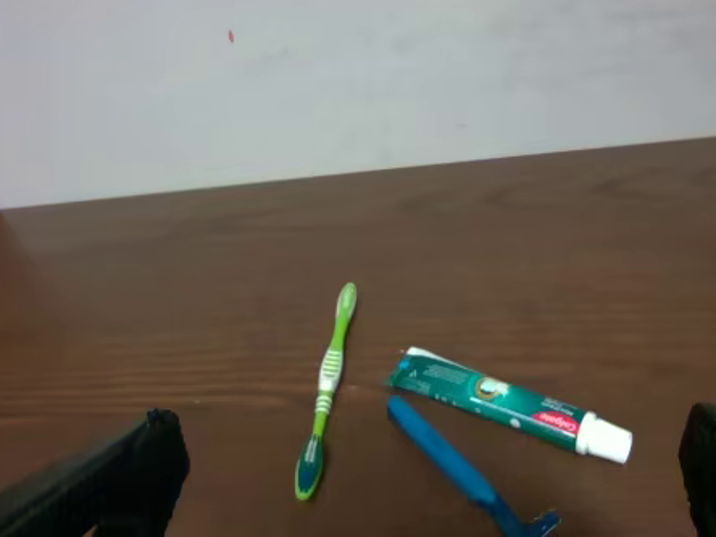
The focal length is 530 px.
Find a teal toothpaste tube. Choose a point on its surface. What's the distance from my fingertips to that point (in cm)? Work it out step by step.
Where the fingertips would meet: at (414, 433), depth ≈ 9.5 cm
Teal toothpaste tube: at (428, 374), depth ≈ 31.6 cm
Ahead = object depth - fingertip depth = 31.6 - 9.5 = 22.1 cm
Right of the fingertips ≈ 0.6 cm
Down from the fingertips ≈ 4.3 cm
Straight-line distance = √(ahead² + right² + down²) = √(22.1² + 0.6² + 4.3²) = 22.5 cm
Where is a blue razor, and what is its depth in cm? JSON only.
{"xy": [445, 457], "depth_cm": 26.2}
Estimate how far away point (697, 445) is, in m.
0.090
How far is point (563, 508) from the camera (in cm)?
24.8
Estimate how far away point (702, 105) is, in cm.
57.3
